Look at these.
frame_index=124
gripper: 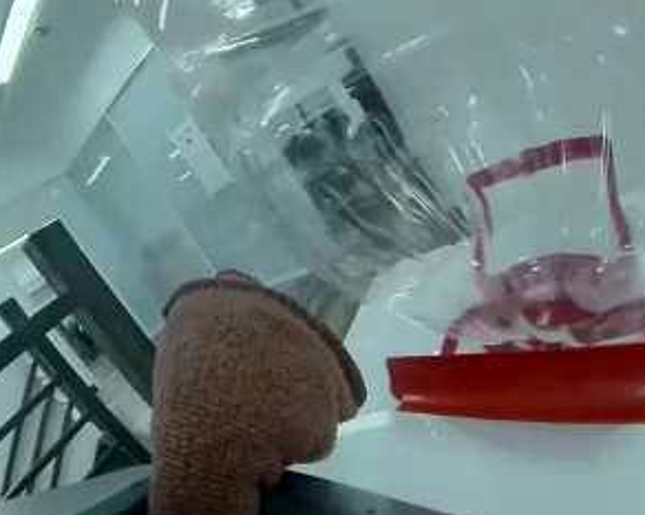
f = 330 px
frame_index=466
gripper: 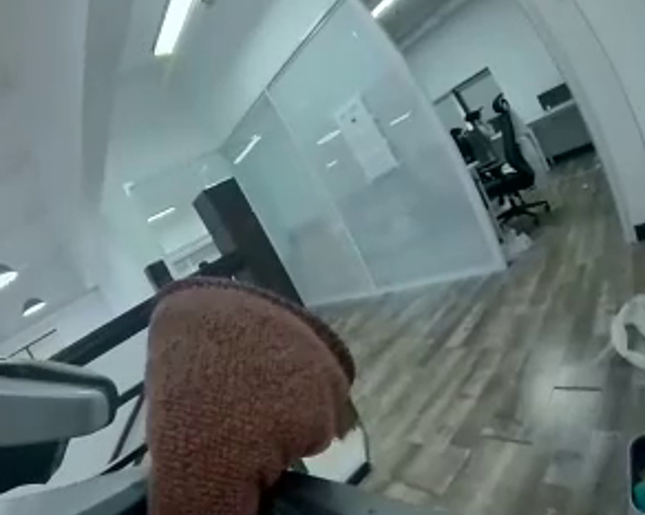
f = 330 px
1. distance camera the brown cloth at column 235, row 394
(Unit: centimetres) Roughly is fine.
From the viewpoint of this photo, the brown cloth at column 235, row 394 is 7 centimeters away.
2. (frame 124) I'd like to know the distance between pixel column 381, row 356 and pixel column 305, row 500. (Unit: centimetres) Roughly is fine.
Measured in 3D, the distance from pixel column 381, row 356 to pixel column 305, row 500 is 17 centimeters.
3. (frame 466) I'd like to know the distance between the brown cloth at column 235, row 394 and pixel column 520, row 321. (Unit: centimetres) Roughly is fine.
The brown cloth at column 235, row 394 and pixel column 520, row 321 are 210 centimeters apart.
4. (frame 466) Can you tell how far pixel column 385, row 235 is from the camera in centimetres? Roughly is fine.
The distance from the camera to pixel column 385, row 235 is 313 centimeters.
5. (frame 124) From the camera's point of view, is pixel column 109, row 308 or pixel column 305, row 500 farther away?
Of the two, pixel column 305, row 500 and pixel column 109, row 308, the farther is pixel column 109, row 308.
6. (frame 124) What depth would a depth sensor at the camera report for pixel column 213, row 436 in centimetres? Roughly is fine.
Pixel column 213, row 436 has a depth from the camera of 7 centimeters.
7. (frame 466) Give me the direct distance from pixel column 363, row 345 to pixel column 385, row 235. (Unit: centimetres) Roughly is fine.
Pixel column 363, row 345 and pixel column 385, row 235 are 107 centimeters apart.
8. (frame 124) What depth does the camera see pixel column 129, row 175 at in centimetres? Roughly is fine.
The z-distance from the camera to pixel column 129, row 175 is 297 centimeters.
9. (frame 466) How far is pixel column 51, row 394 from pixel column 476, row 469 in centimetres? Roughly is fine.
The 3D distance between pixel column 51, row 394 and pixel column 476, row 469 comes to 132 centimeters.
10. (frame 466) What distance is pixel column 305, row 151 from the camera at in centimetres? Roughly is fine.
Pixel column 305, row 151 is at a depth of 325 centimeters.
